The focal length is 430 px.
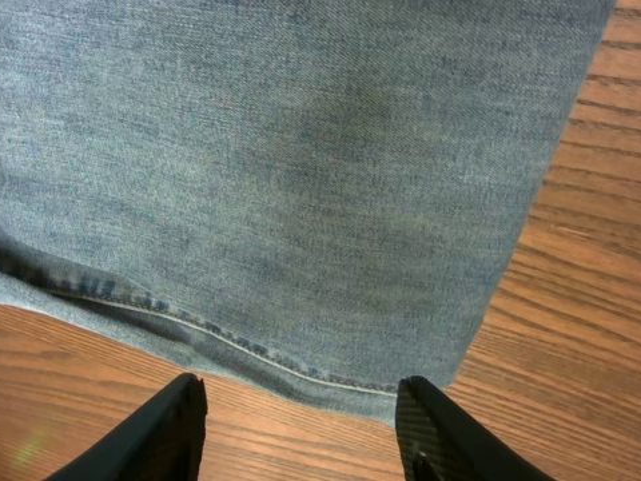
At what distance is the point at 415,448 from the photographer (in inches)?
3.26

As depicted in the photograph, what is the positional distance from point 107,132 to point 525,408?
231 millimetres

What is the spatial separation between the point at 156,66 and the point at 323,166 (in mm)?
75

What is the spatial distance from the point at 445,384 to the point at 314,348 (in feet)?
0.217

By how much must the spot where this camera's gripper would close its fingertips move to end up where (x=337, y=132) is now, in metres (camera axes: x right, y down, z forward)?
(0.011, -0.075, 0.069)

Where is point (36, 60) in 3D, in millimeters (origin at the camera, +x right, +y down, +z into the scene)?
(-117, -74, 171)

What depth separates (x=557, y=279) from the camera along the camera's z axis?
0.180 m

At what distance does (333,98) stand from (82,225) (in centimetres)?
13.8

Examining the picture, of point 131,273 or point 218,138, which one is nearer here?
point 218,138

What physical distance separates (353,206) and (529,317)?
9.1 cm

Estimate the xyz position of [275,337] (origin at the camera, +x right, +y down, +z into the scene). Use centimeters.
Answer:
(-2.3, 4.9, 21.8)

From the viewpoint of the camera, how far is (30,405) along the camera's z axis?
297mm

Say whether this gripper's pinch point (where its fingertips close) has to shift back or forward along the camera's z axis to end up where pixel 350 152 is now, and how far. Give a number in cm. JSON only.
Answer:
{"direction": "forward", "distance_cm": 7.2}

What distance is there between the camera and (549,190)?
0.164 m

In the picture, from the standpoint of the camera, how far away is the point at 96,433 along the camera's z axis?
0.296 metres

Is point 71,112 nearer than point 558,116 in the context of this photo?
No

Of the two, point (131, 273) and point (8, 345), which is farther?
point (8, 345)

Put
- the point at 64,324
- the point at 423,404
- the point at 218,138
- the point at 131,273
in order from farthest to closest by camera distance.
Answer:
the point at 64,324, the point at 131,273, the point at 218,138, the point at 423,404

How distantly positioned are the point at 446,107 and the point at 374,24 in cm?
3.8

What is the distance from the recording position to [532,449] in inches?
8.91

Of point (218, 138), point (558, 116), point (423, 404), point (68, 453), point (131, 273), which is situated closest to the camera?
point (423, 404)

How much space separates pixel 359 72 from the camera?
0.152 m

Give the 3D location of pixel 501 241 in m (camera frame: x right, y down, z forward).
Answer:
(0.071, 0.000, 0.175)

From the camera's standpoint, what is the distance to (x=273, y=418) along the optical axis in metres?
0.253

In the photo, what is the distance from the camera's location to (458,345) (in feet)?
0.665

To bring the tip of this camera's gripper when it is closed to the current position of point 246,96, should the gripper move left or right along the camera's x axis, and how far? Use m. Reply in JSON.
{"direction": "left", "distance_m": 0.023}

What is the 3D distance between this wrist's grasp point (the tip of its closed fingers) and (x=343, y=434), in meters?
0.172
